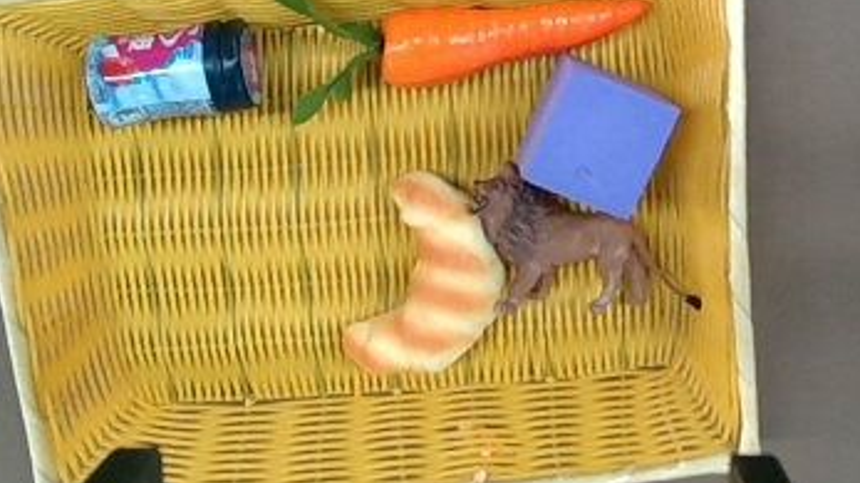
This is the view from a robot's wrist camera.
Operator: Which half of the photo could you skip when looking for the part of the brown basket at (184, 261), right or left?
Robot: right
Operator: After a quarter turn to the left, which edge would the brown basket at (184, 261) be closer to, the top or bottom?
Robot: bottom
